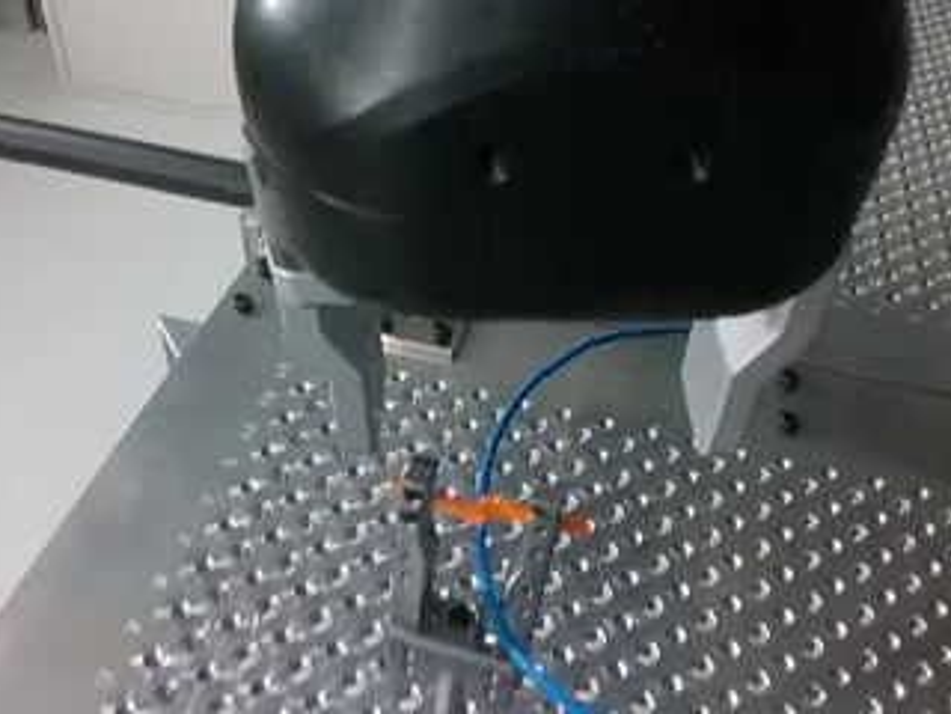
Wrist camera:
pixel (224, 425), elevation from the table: 0 centimeters
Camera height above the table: 30 centimeters
